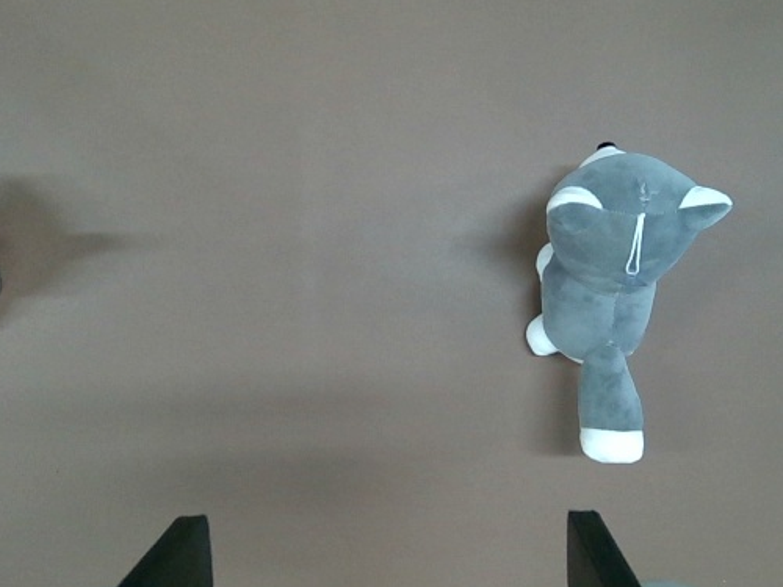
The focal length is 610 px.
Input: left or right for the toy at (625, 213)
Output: right
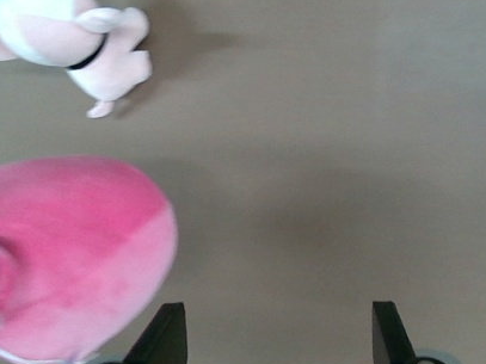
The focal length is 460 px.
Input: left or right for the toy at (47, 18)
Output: left
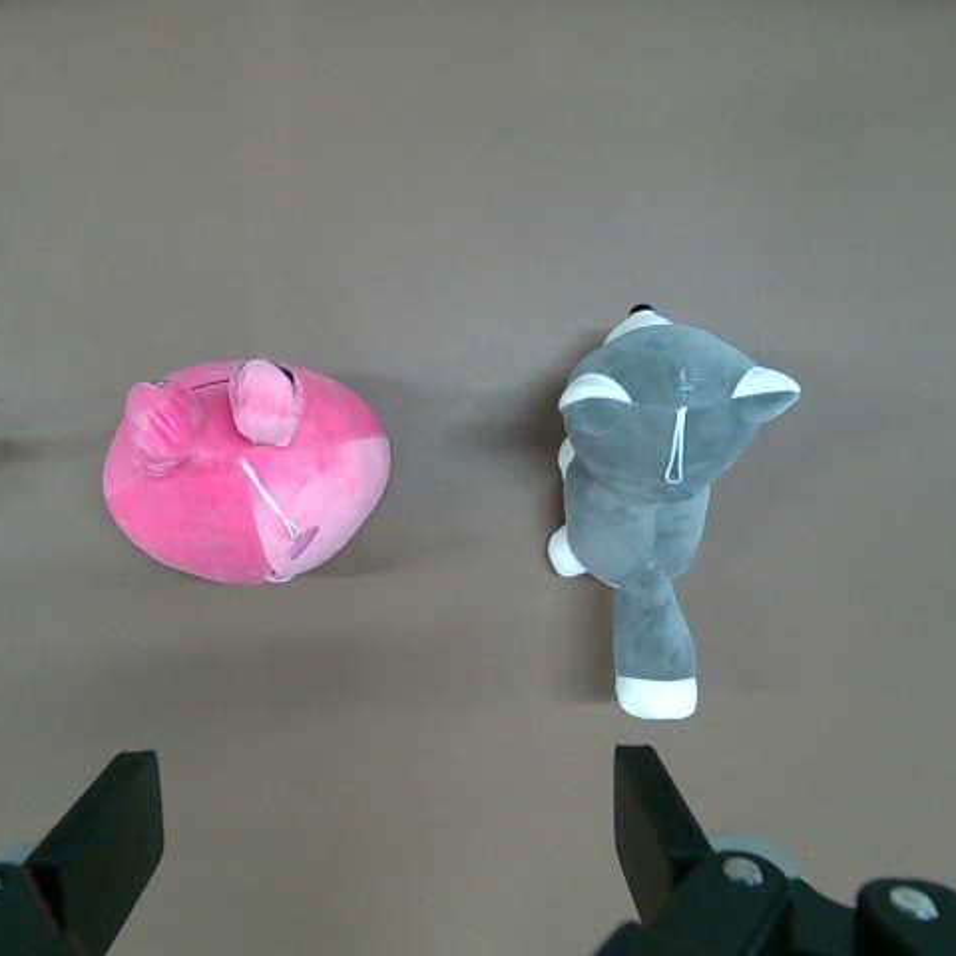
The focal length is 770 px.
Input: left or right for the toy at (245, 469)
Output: left
